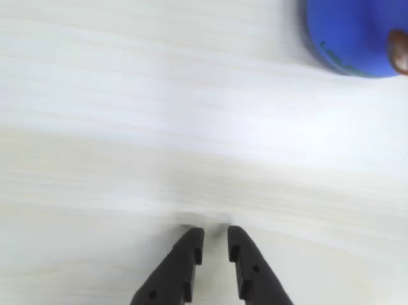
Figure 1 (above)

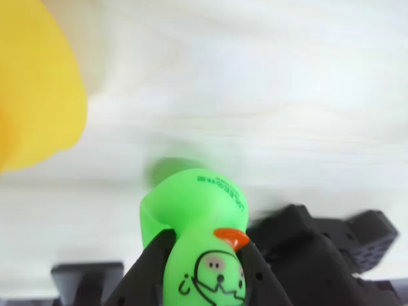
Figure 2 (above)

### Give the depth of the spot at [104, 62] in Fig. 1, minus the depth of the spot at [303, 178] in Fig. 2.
-2.6 centimetres.

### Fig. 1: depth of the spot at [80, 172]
Around 13.1 centimetres.

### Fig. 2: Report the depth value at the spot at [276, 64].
Around 11.7 centimetres.

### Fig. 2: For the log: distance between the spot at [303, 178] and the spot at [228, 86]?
Around 8.1 centimetres.

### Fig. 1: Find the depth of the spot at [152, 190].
Around 13.2 centimetres.

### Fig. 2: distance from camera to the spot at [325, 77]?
Around 12.5 centimetres.

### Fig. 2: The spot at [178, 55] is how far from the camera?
Around 10.7 centimetres.

